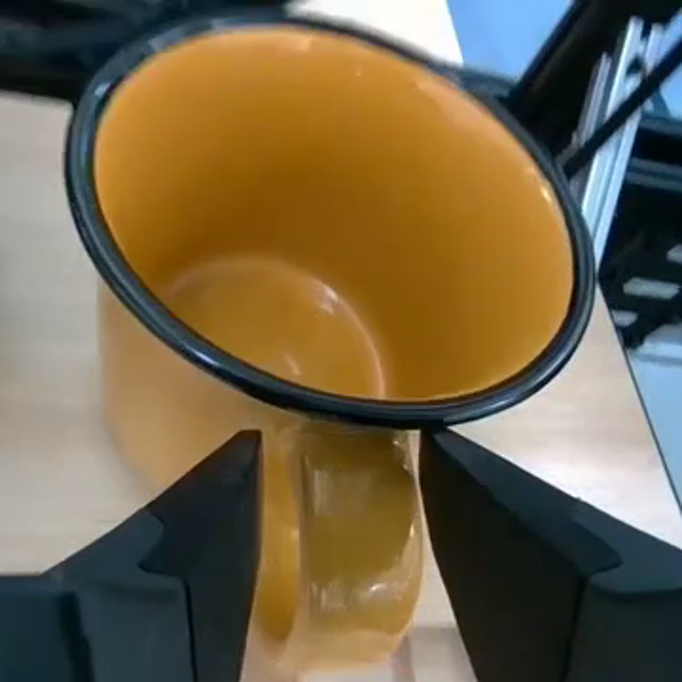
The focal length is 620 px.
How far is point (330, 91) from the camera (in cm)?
14.3
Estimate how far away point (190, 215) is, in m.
0.156
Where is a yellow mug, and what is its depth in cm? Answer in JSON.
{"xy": [334, 233], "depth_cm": 16.8}
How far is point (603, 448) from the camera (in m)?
0.235
